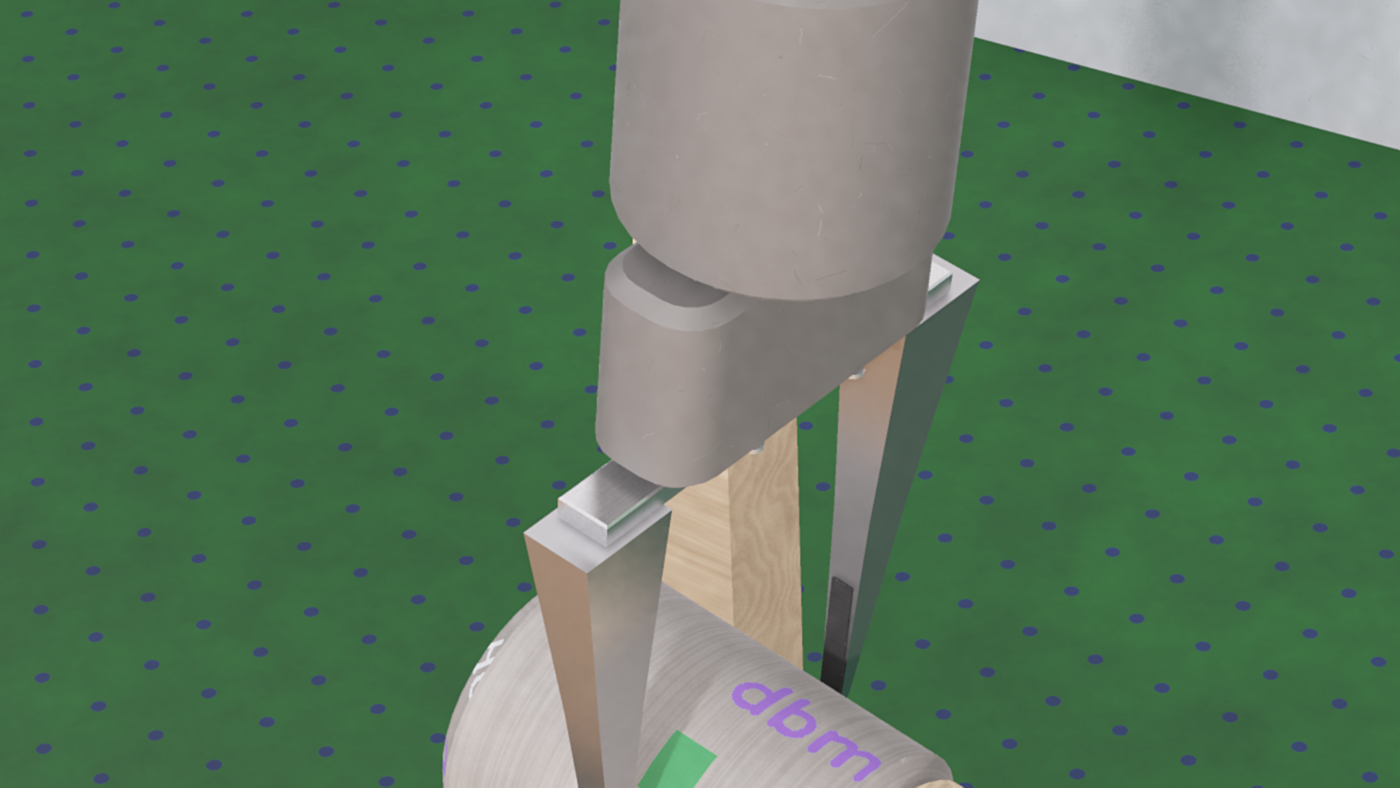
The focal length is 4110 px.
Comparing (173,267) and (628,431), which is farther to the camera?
(173,267)

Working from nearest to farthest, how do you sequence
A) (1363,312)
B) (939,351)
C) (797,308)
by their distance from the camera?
1. (797,308)
2. (939,351)
3. (1363,312)

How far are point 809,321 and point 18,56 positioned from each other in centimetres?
248.4

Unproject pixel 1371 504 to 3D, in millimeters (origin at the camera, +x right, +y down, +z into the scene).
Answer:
(447, 74, 2738)

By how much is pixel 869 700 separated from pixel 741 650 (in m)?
1.637

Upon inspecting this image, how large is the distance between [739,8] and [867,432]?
176mm

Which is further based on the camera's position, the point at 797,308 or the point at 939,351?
the point at 939,351

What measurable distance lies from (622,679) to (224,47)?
95.52 inches

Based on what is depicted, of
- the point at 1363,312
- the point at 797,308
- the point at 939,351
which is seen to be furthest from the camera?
the point at 1363,312

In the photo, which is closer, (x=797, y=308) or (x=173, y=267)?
(x=797, y=308)

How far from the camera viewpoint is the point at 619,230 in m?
3.033

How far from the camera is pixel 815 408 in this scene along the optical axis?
9.339ft

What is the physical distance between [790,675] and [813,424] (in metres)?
1.871

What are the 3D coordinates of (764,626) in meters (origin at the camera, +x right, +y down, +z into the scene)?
(0.030, 0.109, 1.929)

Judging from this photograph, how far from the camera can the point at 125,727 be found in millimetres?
2598

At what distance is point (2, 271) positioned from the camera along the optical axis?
3017 mm

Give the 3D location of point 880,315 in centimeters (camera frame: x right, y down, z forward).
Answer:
(3.9, -1.7, 88.0)

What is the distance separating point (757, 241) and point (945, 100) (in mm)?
46

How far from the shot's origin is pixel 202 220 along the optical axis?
3.063 m

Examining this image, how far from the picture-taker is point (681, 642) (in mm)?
962

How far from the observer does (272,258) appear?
3019mm

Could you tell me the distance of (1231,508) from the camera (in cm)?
274.0

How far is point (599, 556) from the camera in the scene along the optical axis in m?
0.849
